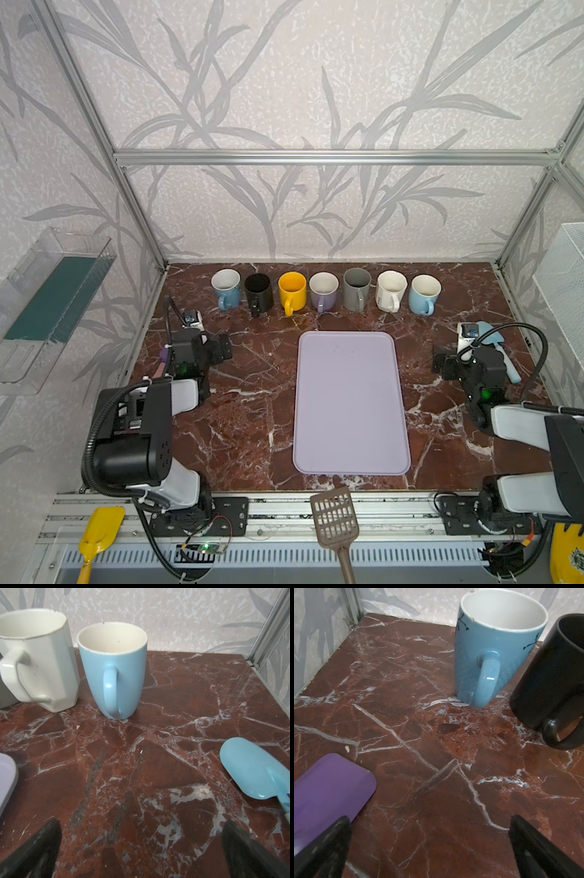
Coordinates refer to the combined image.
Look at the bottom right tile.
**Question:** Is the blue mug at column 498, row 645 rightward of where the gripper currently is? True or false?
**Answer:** true

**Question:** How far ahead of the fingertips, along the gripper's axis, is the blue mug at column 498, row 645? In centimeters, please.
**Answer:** About 9.4 cm.

